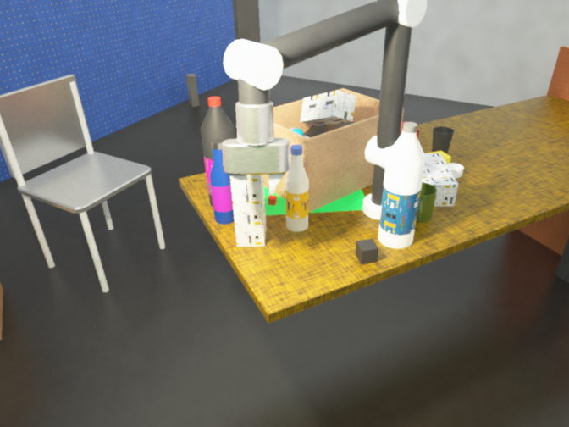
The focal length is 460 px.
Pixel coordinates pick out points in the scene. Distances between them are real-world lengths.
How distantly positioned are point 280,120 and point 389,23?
0.517 metres

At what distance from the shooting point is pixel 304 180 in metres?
1.152

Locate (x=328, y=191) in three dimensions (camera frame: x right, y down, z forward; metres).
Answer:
(0.125, -0.064, 1.315)

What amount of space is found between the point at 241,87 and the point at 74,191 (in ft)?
4.689

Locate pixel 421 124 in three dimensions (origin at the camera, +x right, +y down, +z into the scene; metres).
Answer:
(0.553, -0.358, 1.848)

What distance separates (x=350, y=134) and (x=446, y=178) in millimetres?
307

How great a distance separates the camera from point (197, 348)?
184.8 centimetres

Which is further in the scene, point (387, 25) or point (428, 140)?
point (428, 140)

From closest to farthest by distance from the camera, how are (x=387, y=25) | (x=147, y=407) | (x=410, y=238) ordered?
(x=387, y=25)
(x=410, y=238)
(x=147, y=407)

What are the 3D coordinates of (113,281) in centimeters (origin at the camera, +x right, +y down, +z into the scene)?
(-81.1, 32.4, 220.9)

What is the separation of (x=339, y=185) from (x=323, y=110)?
223mm

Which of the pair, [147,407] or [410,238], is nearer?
[410,238]

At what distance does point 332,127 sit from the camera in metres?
1.426

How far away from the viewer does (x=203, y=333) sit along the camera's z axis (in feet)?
6.288

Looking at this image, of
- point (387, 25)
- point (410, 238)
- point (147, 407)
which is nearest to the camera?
point (387, 25)

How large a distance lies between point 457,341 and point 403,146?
113.9 cm

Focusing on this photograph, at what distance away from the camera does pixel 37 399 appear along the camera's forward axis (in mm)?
1669

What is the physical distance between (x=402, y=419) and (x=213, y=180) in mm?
1047

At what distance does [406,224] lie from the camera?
111.2 centimetres

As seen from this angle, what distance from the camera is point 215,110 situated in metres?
1.197

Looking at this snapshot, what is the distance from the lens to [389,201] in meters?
1.096

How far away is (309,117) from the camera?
1390mm
